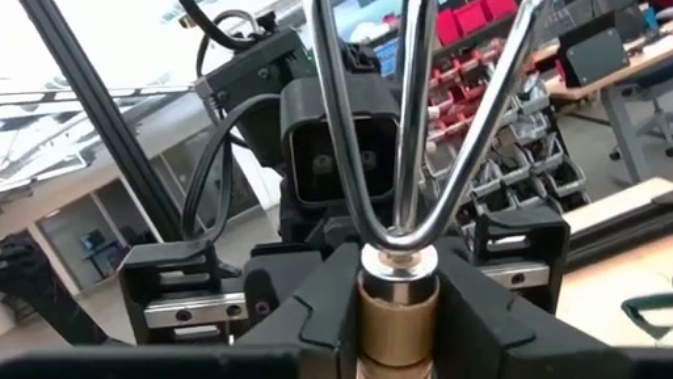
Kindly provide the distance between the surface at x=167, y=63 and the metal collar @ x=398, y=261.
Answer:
5.208 m
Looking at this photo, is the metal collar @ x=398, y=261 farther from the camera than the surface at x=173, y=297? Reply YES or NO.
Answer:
NO
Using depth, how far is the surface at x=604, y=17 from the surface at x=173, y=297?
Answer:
2.272 m
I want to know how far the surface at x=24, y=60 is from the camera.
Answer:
3.889 m
